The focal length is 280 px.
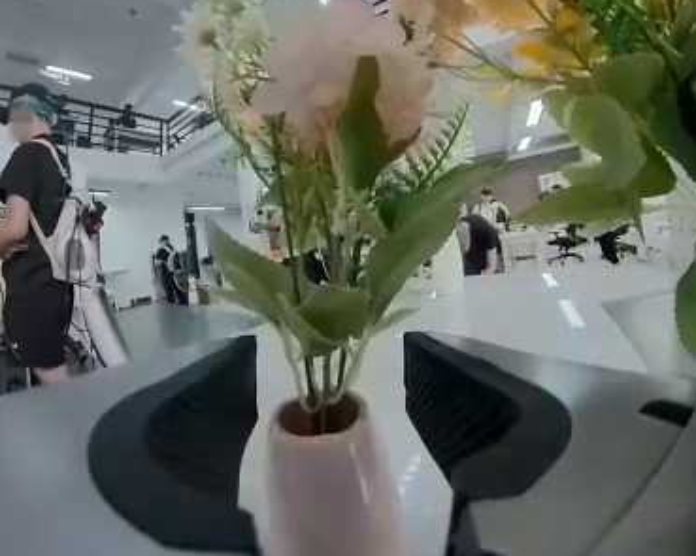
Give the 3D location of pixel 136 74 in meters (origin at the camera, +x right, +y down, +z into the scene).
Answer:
(-4.302, -3.823, 3.838)

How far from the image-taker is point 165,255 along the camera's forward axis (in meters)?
4.19

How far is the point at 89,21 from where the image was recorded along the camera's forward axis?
242.2cm

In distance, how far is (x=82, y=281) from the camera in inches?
28.79

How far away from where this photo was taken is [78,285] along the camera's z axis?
72.5 centimetres

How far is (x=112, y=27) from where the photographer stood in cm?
271.6

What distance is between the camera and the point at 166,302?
433.9 centimetres

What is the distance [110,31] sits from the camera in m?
2.76

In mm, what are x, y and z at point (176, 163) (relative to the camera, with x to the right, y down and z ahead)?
(-2692, -1672, 3719)

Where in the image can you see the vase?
(331, 511)

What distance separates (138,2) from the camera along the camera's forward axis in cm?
250.1
